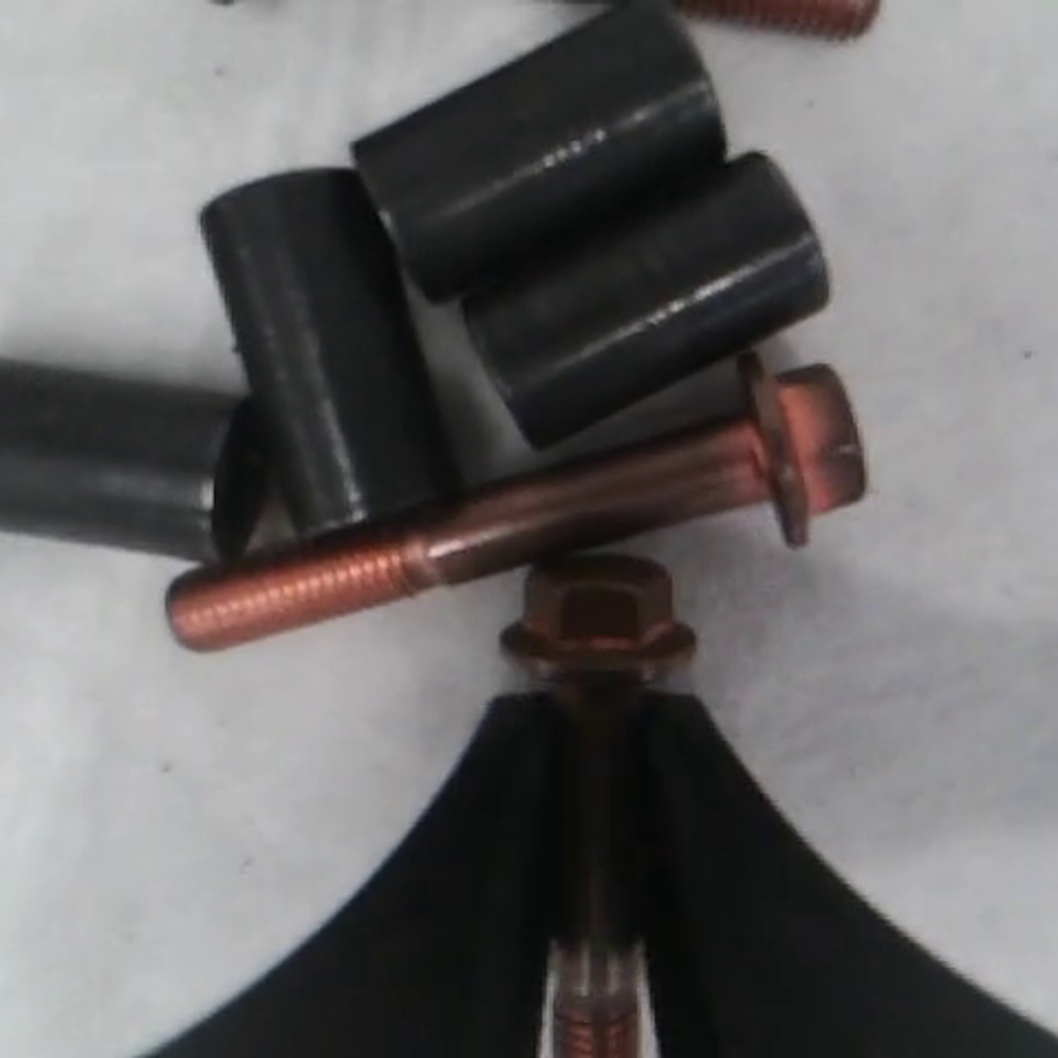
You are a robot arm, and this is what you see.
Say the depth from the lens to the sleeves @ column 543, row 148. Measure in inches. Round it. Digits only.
4
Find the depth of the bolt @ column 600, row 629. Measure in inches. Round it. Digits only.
4
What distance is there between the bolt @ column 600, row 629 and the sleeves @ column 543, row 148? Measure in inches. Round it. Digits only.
2
